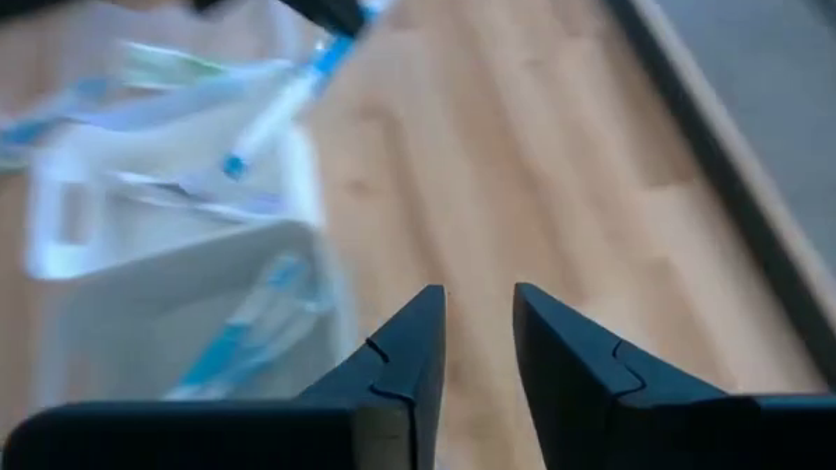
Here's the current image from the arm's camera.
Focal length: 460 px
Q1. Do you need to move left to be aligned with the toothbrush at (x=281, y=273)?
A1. yes

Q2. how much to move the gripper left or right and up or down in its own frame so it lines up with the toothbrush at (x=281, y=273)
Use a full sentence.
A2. The alignment correction needed for the toothbrush at (x=281, y=273) in the gripper frame is 12.2 centimeters left and 8.1 centimeters down.

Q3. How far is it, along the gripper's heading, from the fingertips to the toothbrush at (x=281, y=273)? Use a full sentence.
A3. The toothbrush at (x=281, y=273) lies ahead of the gripper tips, along the gripper axis, by 18.4 centimeters.

